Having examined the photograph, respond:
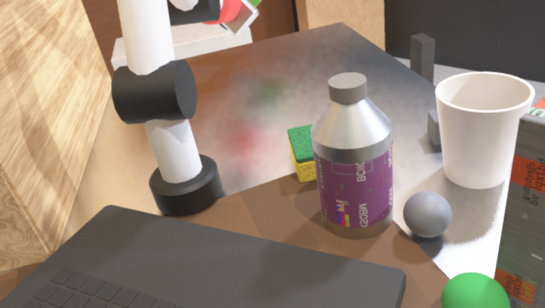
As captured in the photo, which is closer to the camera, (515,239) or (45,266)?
(515,239)

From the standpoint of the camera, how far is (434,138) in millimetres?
500

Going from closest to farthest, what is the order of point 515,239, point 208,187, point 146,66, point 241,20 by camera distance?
point 515,239 → point 146,66 → point 208,187 → point 241,20

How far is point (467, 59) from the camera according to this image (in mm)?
2671

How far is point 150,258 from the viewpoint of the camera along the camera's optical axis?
1.322 ft

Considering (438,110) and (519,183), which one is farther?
(438,110)

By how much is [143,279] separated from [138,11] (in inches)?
9.22

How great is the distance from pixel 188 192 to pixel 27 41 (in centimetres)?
25.6

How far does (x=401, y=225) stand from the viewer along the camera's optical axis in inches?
15.95

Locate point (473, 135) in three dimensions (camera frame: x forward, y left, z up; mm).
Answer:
(392, -177, 17)

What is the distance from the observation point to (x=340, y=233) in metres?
0.401

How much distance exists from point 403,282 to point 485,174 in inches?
5.91

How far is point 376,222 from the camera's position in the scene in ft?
1.280

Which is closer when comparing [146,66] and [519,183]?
[519,183]

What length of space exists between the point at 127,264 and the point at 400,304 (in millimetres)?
237

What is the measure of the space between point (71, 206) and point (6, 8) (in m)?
0.223

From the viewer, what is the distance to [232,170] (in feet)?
1.720

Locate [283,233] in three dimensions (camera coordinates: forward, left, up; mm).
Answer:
(419, -11, -76)

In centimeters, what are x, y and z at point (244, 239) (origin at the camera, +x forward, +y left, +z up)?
(40.4, 2.5, -7.8)

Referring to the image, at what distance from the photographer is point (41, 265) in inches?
16.43

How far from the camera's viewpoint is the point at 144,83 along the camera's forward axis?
0.398m

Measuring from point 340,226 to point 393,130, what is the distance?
0.637 ft

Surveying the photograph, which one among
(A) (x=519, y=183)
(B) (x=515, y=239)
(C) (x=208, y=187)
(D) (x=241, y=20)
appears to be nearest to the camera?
(A) (x=519, y=183)
